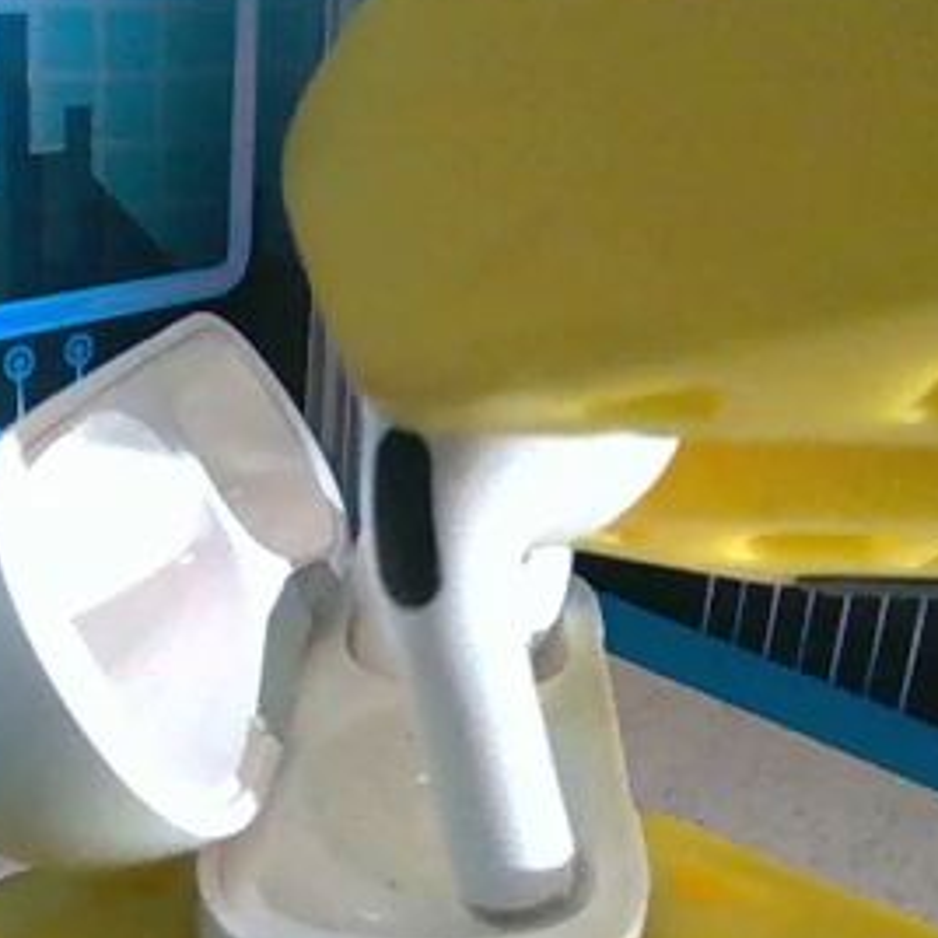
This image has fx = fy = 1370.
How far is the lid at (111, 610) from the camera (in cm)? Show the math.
Actual size ≈ 2.1 cm
Edges: (1, 435), (244, 819)
Size in the image = √((244 - 1)² + (819 - 435)²) = 454 px
Depth = focal length · actual size / size in the image = 1370 · 2.1 / 454 = 6.3 cm
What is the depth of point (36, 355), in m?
0.69
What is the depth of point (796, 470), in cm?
7.6
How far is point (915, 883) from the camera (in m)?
0.53
